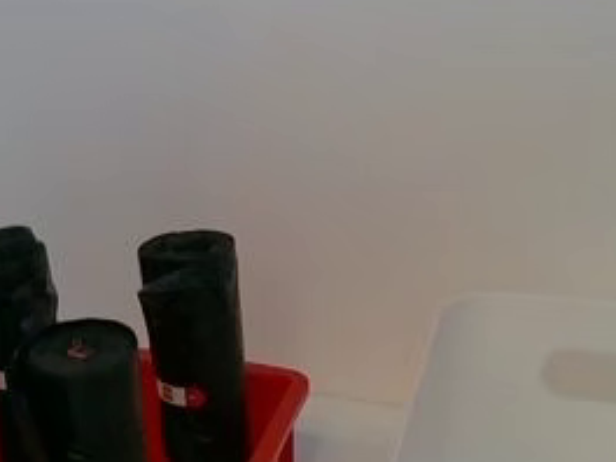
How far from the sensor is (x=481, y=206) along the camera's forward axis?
54.3 centimetres

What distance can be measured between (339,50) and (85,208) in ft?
0.683

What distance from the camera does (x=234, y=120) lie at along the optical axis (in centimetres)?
56.5

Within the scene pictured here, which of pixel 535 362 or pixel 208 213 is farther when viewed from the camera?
pixel 208 213

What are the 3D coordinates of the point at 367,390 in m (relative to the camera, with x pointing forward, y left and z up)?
(0.611, -0.039, -0.107)

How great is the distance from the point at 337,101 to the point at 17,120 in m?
0.218

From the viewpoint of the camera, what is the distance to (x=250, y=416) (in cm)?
50.8

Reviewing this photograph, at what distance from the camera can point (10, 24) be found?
1.911 ft

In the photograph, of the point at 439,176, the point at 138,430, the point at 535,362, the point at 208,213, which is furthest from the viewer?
the point at 208,213

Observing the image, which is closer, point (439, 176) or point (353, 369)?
point (439, 176)

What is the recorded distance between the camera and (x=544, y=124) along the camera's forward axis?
0.517 meters

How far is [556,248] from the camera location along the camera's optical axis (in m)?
0.541

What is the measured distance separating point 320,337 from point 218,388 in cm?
16.5

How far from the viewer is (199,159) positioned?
22.87 inches

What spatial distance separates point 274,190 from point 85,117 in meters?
0.132

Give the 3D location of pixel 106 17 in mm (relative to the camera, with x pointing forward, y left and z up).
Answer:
(563, 124, 131)

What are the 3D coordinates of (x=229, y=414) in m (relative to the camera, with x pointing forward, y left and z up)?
(0.459, 0.039, -0.092)

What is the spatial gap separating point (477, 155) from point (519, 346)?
113 mm

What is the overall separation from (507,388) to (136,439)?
23.6 centimetres

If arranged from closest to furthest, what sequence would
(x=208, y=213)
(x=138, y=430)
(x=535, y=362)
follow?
(x=138, y=430) < (x=535, y=362) < (x=208, y=213)

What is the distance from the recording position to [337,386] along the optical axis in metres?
0.617

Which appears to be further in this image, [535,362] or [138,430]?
[535,362]

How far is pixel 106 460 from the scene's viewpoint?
340 millimetres
